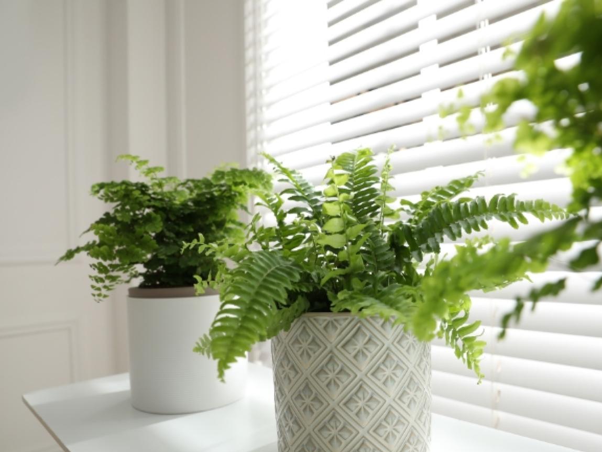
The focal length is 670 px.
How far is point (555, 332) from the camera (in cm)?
73.9
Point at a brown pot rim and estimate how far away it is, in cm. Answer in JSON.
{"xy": [168, 292], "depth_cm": 78.3}
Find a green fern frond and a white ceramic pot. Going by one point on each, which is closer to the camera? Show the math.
Green fern frond: pixel (469, 220), depth ≈ 58.2 cm
White ceramic pot: pixel (175, 353), depth ≈ 76.7 cm
Comparison: 58.2 < 76.7
Answer: green fern frond
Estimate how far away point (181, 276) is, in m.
0.81
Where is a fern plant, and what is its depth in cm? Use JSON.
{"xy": [360, 259], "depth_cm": 58.1}
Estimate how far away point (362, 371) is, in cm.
56.4
